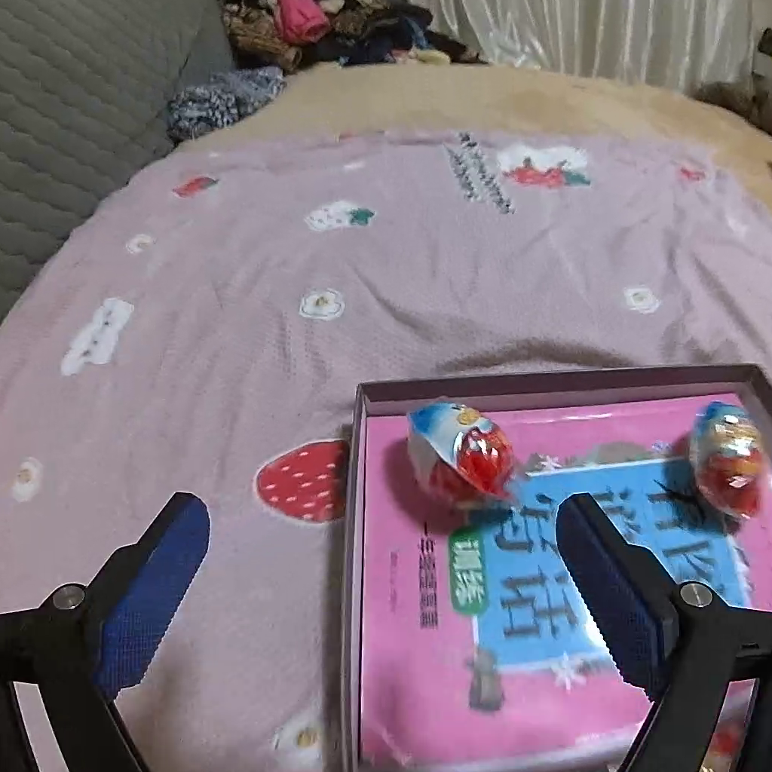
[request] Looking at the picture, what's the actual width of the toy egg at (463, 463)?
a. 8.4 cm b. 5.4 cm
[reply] b
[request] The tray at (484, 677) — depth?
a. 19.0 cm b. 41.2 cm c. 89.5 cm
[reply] a
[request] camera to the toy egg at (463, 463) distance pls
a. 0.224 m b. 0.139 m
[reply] a
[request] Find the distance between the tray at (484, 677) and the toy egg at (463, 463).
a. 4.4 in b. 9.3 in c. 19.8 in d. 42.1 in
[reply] a
